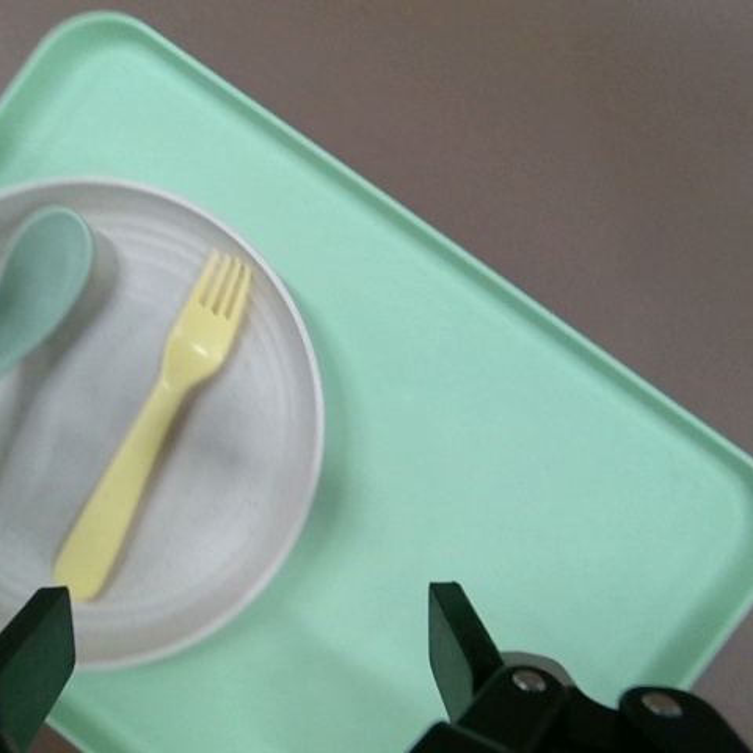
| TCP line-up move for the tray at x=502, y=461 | right by 4 in / up by 1 in |
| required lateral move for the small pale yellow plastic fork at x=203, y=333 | left |
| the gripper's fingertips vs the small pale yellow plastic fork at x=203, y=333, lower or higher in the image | lower |
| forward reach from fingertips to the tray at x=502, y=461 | 4 in |
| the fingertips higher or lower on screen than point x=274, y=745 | higher |
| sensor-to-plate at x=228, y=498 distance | 10 in |
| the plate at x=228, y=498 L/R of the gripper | left |
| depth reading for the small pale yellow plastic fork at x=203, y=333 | 10 in |
